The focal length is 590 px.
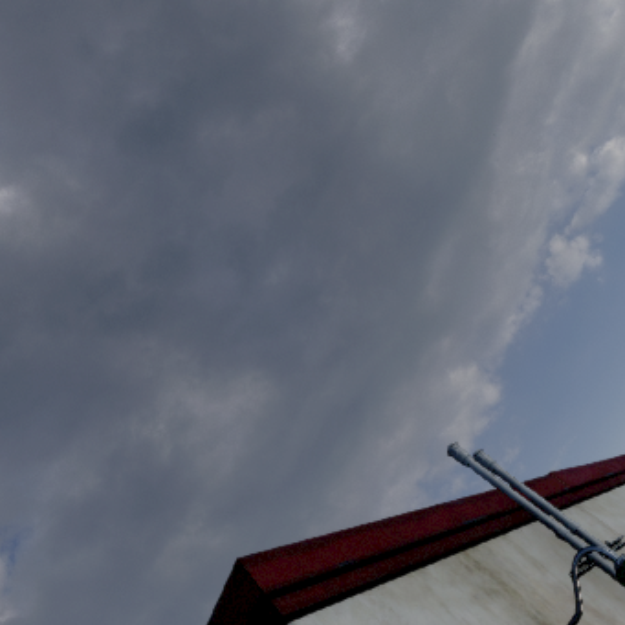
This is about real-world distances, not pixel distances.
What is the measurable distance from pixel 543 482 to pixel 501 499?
2.42ft

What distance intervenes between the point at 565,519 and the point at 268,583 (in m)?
2.30

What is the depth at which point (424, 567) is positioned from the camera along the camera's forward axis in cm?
260

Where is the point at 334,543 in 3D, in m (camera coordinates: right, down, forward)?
(0.10, 0.99, 2.36)

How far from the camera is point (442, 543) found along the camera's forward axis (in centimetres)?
275

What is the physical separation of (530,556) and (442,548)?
2.42 ft

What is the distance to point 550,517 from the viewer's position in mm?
3691

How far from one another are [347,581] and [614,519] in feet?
9.51

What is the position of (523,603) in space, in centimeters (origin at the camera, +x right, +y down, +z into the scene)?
(101, 141, 263)

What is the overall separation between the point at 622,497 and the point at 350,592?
351cm

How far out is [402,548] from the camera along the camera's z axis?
2535 mm

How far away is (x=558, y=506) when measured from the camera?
3.77m

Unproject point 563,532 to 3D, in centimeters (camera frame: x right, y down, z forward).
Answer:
(149, 132, 327)

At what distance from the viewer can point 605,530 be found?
3855 millimetres

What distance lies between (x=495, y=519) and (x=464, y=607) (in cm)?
89

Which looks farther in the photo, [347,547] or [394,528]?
[394,528]

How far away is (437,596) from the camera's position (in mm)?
2426

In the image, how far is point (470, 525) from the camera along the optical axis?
2994 millimetres

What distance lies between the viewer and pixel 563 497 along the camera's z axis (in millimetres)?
3962
